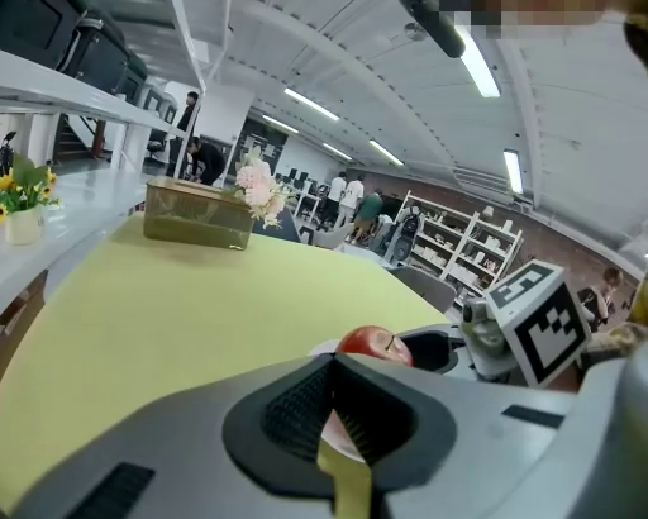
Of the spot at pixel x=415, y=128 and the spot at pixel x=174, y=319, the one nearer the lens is the spot at pixel x=174, y=319.
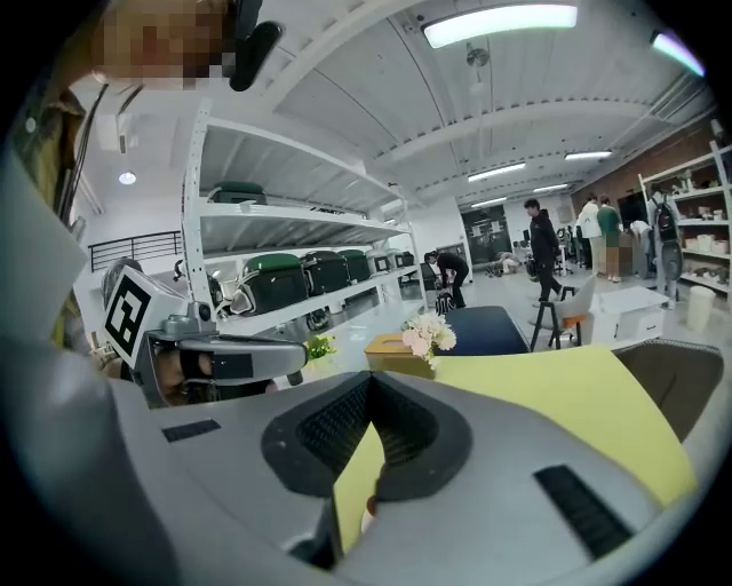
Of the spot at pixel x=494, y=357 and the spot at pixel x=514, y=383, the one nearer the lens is the spot at pixel x=514, y=383.
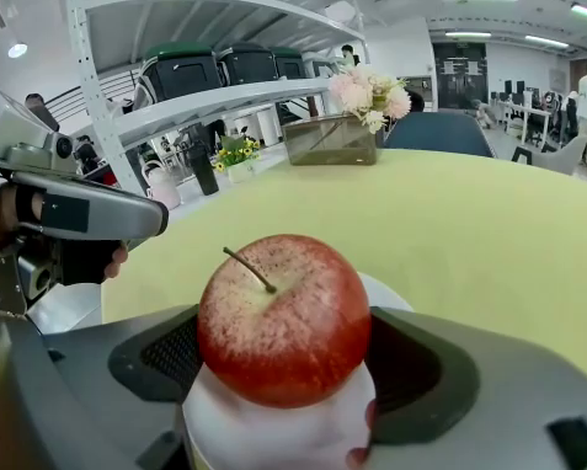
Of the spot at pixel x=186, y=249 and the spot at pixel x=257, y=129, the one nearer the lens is the spot at pixel x=186, y=249.
